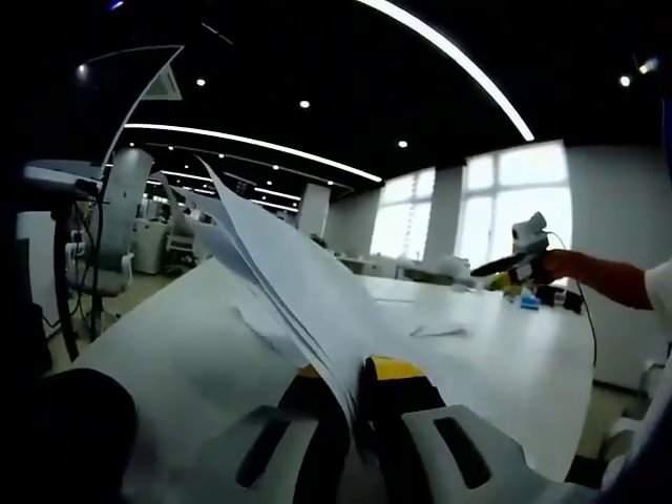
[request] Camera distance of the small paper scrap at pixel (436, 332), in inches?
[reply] 14.9 in
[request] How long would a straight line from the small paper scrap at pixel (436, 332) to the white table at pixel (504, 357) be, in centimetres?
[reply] 14.4 cm
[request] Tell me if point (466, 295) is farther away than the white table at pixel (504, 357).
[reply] Yes
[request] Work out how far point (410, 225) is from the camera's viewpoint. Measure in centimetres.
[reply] 406.8 cm
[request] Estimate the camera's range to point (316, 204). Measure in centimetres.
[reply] 605.0 cm
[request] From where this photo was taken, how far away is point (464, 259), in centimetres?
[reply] 257.7 cm
